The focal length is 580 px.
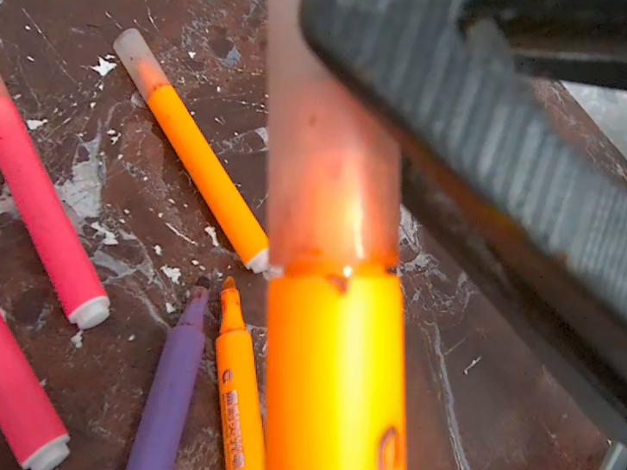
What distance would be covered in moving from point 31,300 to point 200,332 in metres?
0.06

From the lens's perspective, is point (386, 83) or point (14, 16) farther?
point (14, 16)

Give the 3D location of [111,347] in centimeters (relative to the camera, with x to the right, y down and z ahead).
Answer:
(-7.8, 4.0, 23.1)

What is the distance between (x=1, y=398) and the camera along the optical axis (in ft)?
0.64

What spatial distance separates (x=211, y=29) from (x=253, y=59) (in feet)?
0.10

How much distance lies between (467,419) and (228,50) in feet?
0.77

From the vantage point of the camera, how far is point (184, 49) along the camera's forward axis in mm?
325

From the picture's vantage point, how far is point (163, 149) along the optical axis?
286mm

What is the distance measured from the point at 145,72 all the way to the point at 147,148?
0.04 m

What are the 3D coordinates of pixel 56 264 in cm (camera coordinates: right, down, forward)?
(-9.7, 1.0, 22.5)

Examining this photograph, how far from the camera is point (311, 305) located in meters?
0.06

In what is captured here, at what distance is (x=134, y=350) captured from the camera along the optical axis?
0.769ft

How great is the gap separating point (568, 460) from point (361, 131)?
311 millimetres

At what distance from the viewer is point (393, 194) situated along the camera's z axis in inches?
2.43

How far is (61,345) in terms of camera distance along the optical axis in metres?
0.22

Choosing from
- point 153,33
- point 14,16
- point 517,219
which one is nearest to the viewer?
point 517,219

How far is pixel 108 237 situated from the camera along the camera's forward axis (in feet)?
0.83

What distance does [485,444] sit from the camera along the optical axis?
292mm

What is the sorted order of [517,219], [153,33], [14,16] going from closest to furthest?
[517,219] → [14,16] → [153,33]

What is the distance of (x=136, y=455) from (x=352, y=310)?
0.17 metres

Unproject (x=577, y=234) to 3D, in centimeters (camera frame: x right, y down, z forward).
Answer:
(2.5, 0.0, 5.3)

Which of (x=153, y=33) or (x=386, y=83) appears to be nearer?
(x=386, y=83)

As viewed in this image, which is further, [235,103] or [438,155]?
[235,103]
